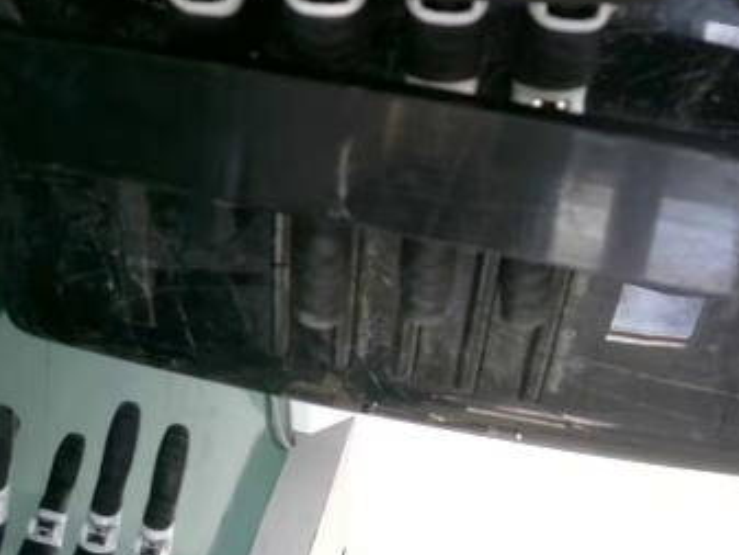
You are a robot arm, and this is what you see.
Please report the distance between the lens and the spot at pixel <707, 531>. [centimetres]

80.1

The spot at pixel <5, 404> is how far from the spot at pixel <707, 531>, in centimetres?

73.0

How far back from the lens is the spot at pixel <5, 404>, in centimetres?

27.6

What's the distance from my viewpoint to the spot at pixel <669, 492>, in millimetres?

780

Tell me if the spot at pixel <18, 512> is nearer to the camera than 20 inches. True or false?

true

